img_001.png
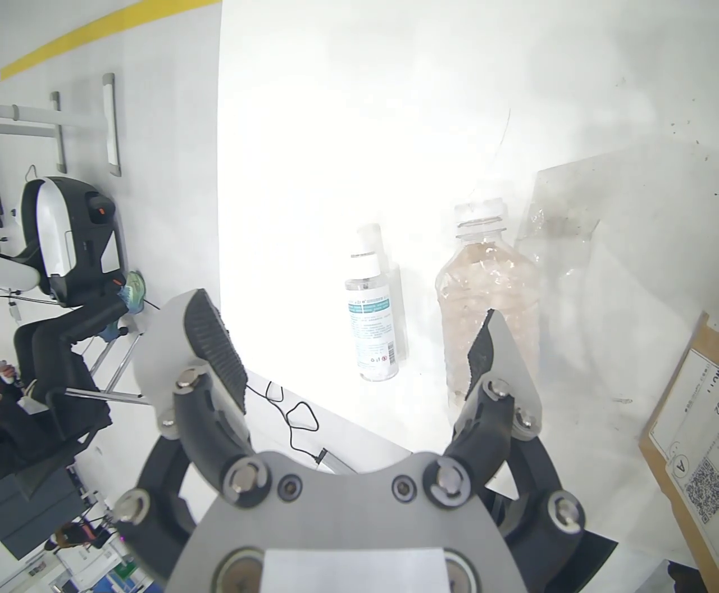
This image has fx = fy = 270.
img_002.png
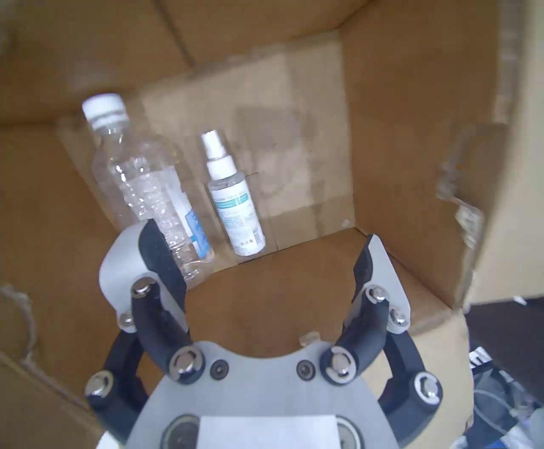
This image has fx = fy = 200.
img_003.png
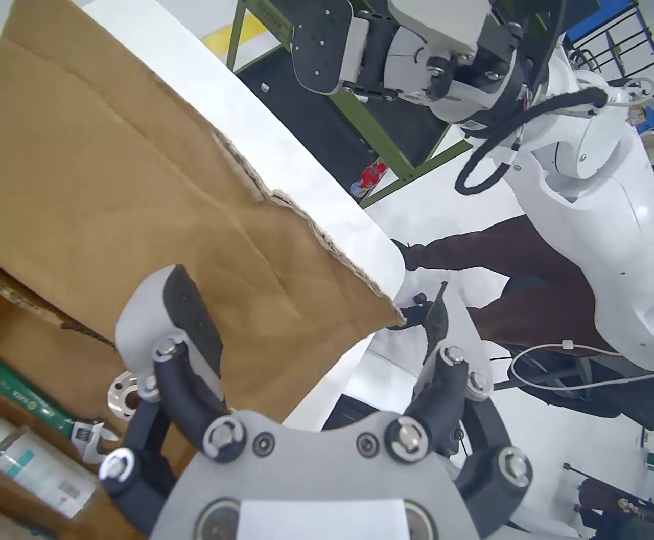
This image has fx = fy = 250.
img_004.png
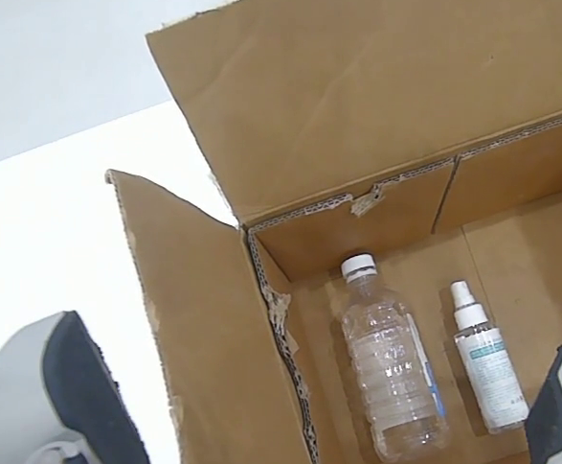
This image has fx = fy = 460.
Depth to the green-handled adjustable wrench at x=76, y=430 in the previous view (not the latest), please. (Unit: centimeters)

21.3

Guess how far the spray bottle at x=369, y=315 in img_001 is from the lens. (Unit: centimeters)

23.2

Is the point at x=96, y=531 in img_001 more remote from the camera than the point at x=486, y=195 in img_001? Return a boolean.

true

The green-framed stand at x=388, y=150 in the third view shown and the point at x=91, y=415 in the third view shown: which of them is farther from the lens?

green-framed stand at x=388, y=150 in the third view shown

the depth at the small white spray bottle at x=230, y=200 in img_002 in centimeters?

19.7

